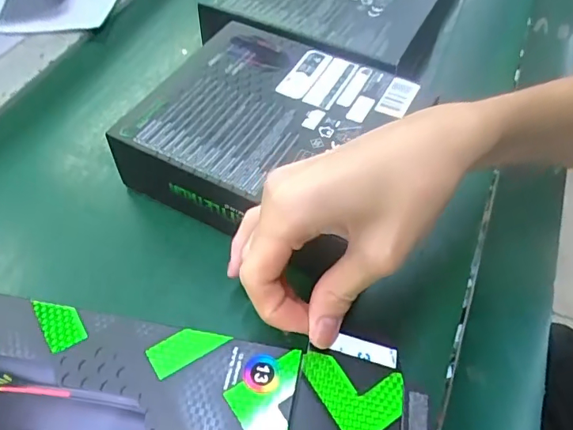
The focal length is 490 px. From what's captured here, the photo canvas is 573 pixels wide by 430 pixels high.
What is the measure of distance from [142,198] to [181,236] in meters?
0.046

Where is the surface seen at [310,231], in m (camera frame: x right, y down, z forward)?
(0.011, 0.007, 0.217)

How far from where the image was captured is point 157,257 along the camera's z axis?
33.5cm

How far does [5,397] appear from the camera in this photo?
0.720 ft

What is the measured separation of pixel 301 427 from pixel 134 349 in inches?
3.40

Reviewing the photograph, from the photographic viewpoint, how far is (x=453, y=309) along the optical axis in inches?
13.35

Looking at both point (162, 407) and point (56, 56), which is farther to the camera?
point (56, 56)

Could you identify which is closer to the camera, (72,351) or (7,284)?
(72,351)

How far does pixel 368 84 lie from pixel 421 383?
0.209m

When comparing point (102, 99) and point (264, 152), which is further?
point (102, 99)

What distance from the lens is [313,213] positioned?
0.214 metres

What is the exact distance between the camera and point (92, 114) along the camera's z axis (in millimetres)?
403

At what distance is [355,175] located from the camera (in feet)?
0.718

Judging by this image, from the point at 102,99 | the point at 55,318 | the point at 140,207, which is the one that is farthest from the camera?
the point at 102,99

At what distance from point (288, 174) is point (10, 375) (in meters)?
0.157

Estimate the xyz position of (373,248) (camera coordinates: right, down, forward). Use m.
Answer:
(0.039, 0.015, 0.224)

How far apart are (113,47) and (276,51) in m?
0.171

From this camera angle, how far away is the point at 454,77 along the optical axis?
1.663 feet

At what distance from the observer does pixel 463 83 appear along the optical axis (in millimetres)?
520

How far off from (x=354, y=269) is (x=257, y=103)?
6.35 inches

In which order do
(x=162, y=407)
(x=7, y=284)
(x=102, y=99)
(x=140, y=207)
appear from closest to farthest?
(x=162, y=407)
(x=7, y=284)
(x=140, y=207)
(x=102, y=99)

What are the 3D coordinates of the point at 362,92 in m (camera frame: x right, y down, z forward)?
(0.055, -0.089, 0.359)

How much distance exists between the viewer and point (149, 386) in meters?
0.226
